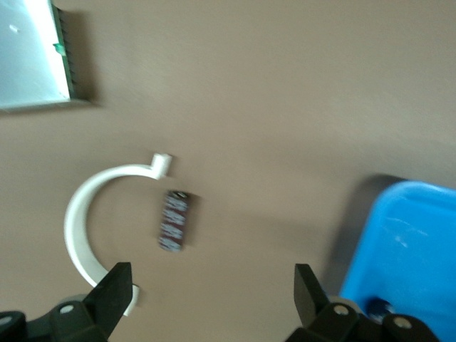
**I'm about to grab the dark terminal strip. How wide is it in cm? Just the number.**
2.5

**What's the end-to-end length of the dark terminal strip in cm? Just the number.**
6.5

**Give the 3D distance separating the dark terminal strip at (175, 221) and the white curved bracket at (75, 221). [cm] Just the number.**
12.0

**depth from camera for the dark terminal strip
[cm] Just the number.**
29.4

